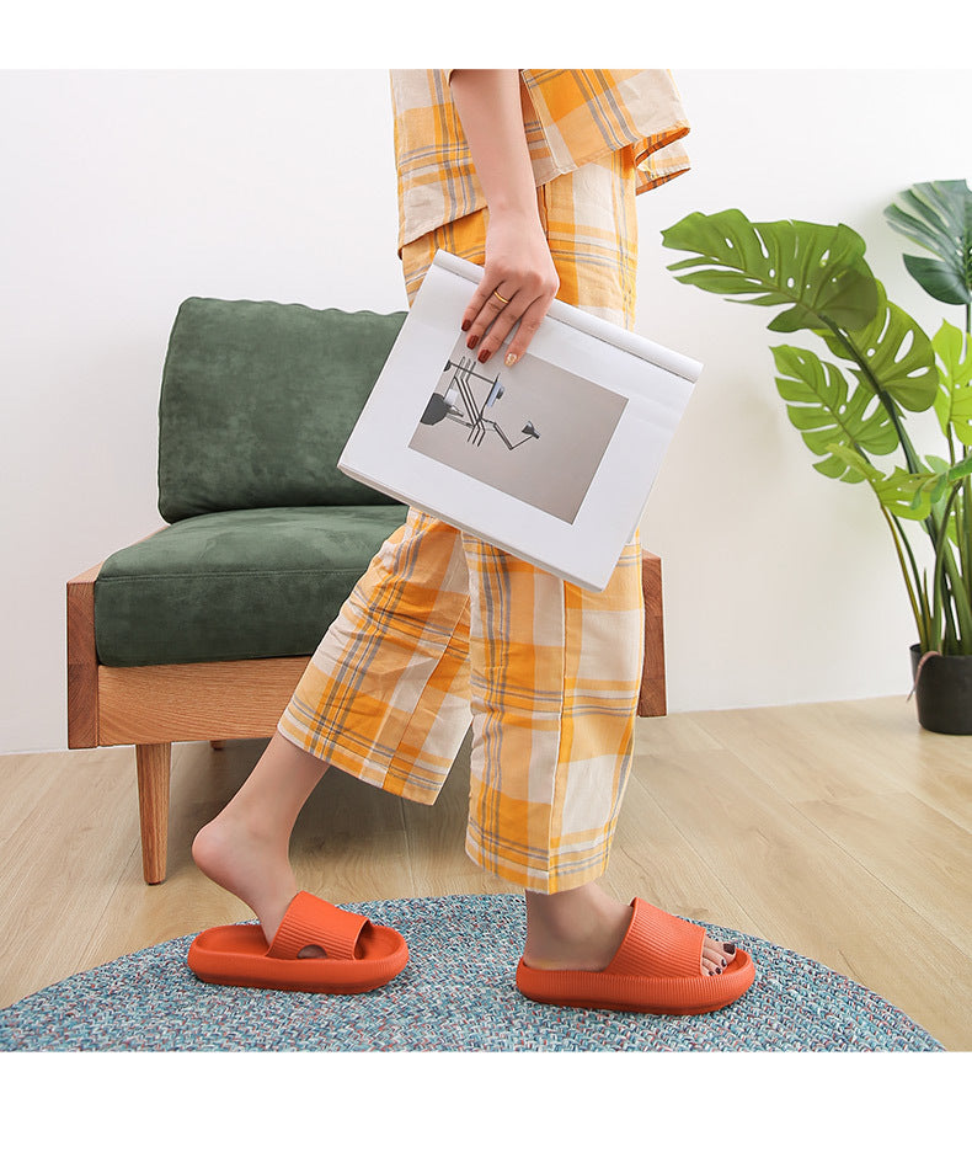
Quick one: how much further out is the green sofa cushion near (235,584) than the open magazine near (522,430) (m)? Return JSON. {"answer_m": 0.65}
Is the camera more than 1 m away from the orange slide sandal near (633,965)? Return JSON. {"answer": true}
Am I right that the spot at (89,891) is closer to the camera than the spot at (107,309), or not? Return JSON. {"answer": true}
Compute the depth of the green velvet sofa near (244,543) in camera coordinates. (in m) Return JSON. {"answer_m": 2.23}
What distance separates the spot at (107,918) from the camera (m)? Return JSON. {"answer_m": 2.06}
